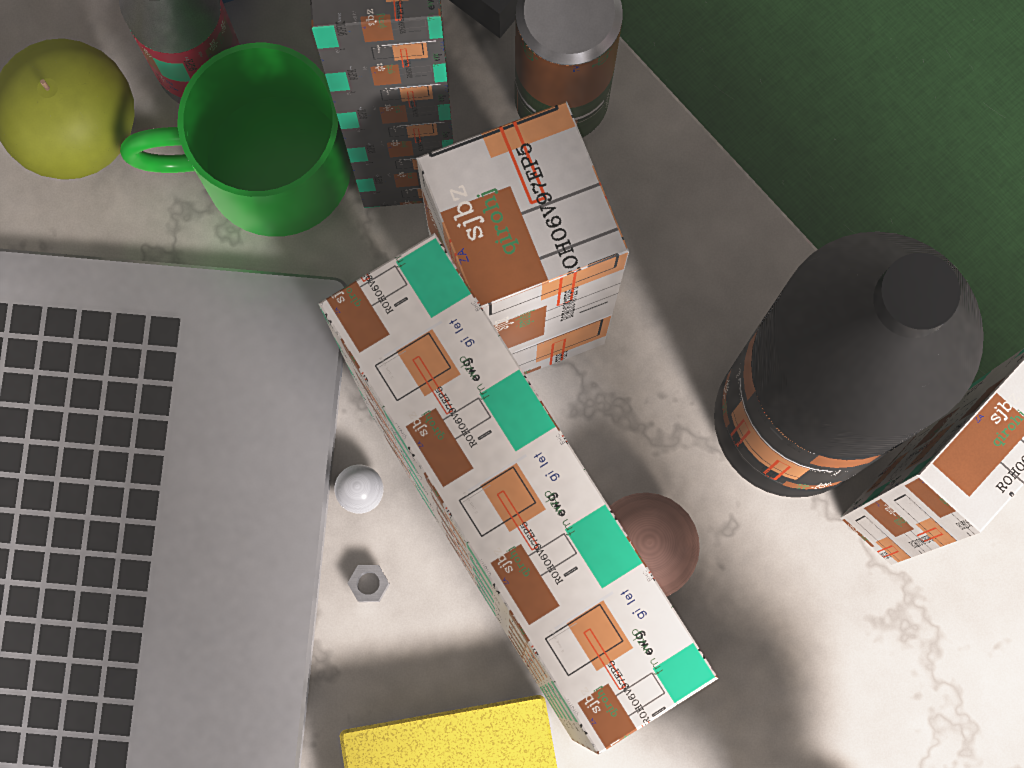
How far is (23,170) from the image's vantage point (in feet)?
3.351

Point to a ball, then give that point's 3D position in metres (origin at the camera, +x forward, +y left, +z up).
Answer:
[358,488], at (0.964, 0.081, -0.055)

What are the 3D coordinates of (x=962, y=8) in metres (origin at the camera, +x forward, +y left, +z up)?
(1.688, -0.418, 0.348)

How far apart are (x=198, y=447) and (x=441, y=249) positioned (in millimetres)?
313

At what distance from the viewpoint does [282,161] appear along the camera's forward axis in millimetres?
1019

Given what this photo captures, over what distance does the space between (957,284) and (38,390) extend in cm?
51.9

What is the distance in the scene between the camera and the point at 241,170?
1.018 meters

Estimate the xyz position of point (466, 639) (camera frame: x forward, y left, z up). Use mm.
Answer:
(977, 24, -137)

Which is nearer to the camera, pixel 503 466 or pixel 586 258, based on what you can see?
pixel 503 466

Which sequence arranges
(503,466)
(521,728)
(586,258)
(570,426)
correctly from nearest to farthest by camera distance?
1. (503,466)
2. (586,258)
3. (521,728)
4. (570,426)

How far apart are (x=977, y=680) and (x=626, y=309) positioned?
0.902 ft

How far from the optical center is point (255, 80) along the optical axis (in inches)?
39.19

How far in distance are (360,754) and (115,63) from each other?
0.394 metres

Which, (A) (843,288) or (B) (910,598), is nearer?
(A) (843,288)

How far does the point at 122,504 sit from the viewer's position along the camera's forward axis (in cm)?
97.7

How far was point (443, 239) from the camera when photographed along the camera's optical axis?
83.6 centimetres

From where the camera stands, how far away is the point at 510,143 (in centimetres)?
80.7

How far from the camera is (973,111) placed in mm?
1671
